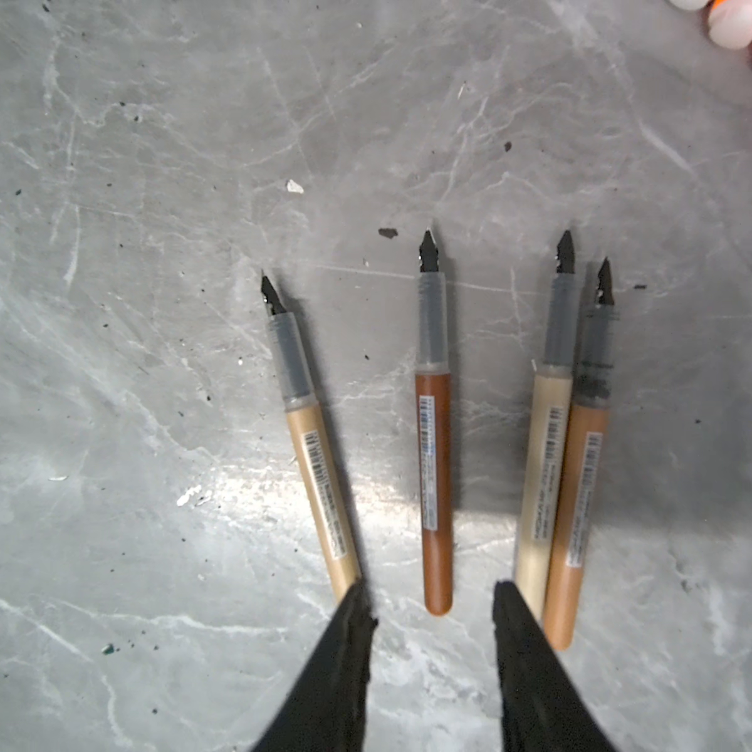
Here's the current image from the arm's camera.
> Is the separation between the tan pen at column 302, row 411 and the tool tip below 4 cm?
(A) Yes
(B) No
(B) No
> Is the separation between the brown pen barrel at column 432, row 385 and the tool tip below 20 cm?
(A) No
(B) Yes
(B) Yes
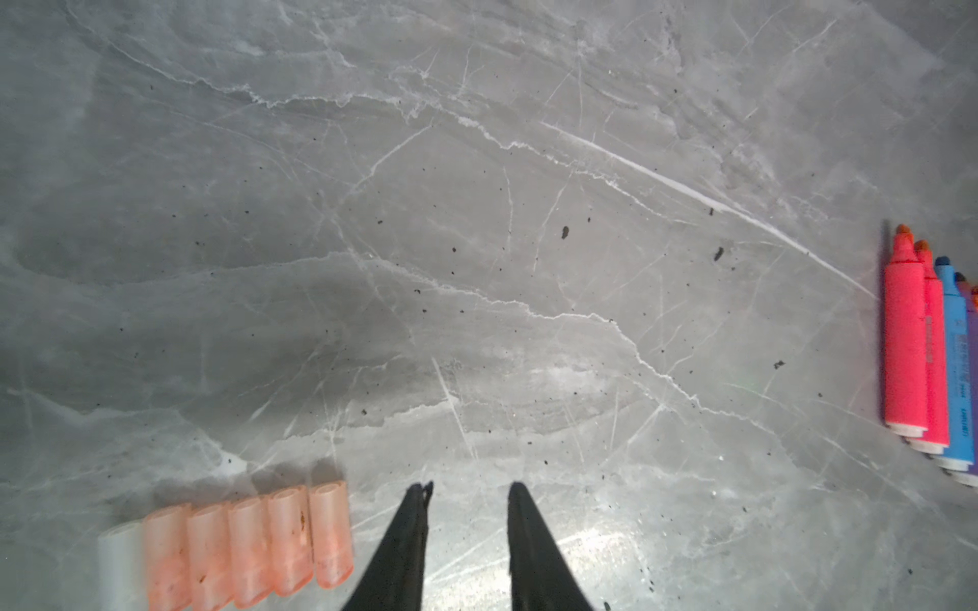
> Is the separation between the pinkish-orange pen cap at column 327, row 497 and the tool tip below 20 cm?
(A) No
(B) Yes
(B) Yes
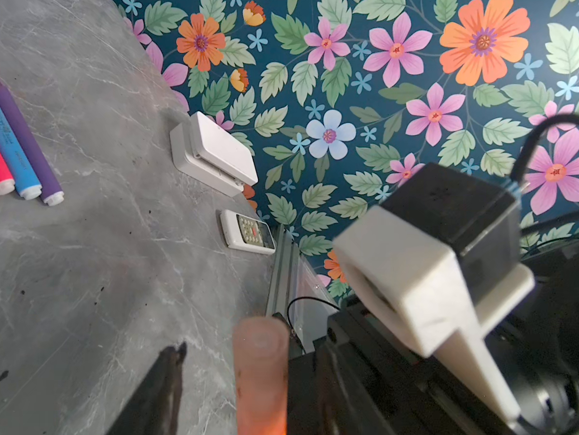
> Is the separation between the purple pen at column 53, row 195 and the tool tip below 13 cm?
(A) No
(B) Yes
(A) No
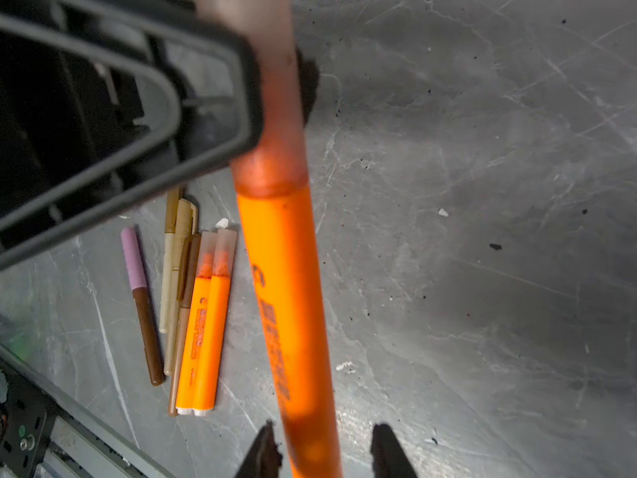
> Is the separation between the orange pen at column 206, row 255 and the tool tip below 40 cm?
(A) No
(B) Yes
(B) Yes
